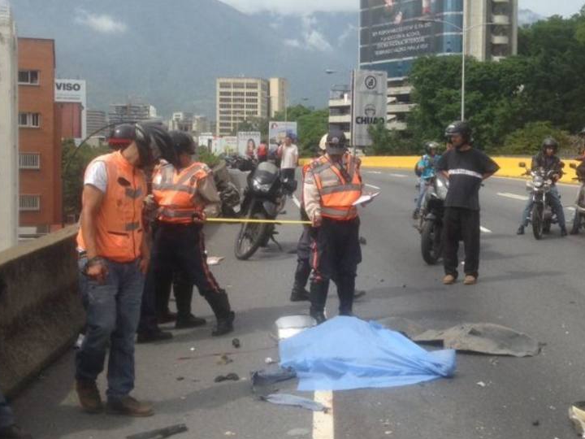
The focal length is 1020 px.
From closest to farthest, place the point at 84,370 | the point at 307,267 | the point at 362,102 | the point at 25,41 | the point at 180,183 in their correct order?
the point at 84,370 → the point at 180,183 → the point at 307,267 → the point at 362,102 → the point at 25,41

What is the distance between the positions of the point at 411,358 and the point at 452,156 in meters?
4.87

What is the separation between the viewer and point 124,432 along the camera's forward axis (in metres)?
6.12

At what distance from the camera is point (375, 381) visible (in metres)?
7.06

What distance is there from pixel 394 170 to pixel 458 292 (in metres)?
53.1

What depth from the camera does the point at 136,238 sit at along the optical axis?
6475 millimetres

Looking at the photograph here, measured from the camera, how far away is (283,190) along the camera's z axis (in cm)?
1484

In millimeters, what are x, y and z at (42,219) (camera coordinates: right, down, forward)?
(-19429, -64, 81112)

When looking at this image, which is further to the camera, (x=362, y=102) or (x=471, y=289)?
(x=362, y=102)

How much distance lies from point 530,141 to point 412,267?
2069 inches

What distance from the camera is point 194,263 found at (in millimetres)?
8996

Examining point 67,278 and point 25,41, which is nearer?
point 67,278

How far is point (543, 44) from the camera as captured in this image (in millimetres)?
72769

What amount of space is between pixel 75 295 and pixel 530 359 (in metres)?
4.20

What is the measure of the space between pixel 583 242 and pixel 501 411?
34.4 feet

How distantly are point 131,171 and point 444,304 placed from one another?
4.95 metres

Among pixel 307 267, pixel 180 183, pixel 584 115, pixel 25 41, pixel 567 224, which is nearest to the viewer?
pixel 180 183

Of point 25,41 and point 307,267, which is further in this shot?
point 25,41

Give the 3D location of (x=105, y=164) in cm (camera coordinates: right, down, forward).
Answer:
(-114, -34, 631)

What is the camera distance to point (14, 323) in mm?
7540

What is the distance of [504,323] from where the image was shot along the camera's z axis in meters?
9.34

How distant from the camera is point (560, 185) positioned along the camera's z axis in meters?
34.6

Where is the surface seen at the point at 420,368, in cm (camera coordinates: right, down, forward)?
(91, 106, 721)
